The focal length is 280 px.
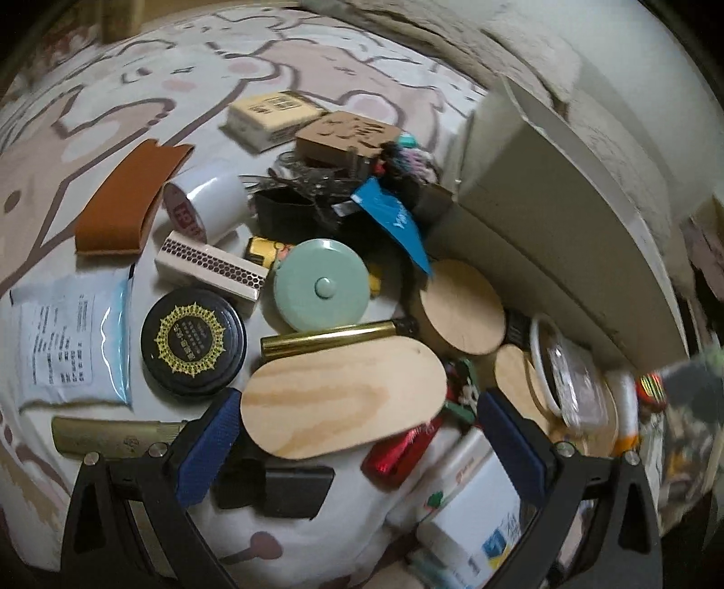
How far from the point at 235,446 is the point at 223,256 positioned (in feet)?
0.279

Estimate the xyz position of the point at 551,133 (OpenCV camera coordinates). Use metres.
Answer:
(0.257, -0.238, 0.248)

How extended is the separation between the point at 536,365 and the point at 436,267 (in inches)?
3.61

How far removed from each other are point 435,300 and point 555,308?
10.9 centimetres

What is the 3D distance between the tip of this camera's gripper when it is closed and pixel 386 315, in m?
0.048

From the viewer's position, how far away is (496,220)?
0.150 meters

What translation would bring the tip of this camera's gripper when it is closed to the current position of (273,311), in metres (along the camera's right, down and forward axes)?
(-0.043, -0.035, 0.006)

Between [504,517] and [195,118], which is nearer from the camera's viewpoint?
[504,517]

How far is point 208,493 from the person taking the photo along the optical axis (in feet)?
0.301

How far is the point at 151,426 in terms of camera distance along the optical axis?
8.5 cm

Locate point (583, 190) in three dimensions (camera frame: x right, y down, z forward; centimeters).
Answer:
(12.2, -6.6, 10.4)

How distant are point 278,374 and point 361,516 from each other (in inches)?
3.26

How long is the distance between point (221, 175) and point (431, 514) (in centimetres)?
19.5

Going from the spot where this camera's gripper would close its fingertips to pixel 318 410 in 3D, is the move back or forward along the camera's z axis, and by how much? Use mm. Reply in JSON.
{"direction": "back", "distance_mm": 29}

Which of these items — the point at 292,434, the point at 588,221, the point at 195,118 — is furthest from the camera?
the point at 195,118

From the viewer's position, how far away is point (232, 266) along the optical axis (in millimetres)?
117

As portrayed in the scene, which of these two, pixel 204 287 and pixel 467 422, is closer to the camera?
pixel 204 287

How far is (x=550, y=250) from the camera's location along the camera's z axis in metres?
0.145

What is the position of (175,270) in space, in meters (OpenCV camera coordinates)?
(-0.084, -0.018, 0.106)

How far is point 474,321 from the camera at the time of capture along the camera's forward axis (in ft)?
0.526

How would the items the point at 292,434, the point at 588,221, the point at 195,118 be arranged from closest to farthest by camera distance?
the point at 292,434
the point at 588,221
the point at 195,118

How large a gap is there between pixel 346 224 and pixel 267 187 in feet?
0.173

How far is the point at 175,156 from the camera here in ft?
0.445

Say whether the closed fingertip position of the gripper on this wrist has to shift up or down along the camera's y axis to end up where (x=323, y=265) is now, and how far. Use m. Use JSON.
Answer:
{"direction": "up", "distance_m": 0.057}

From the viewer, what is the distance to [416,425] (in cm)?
10.8

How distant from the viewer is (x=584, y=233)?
0.401 feet
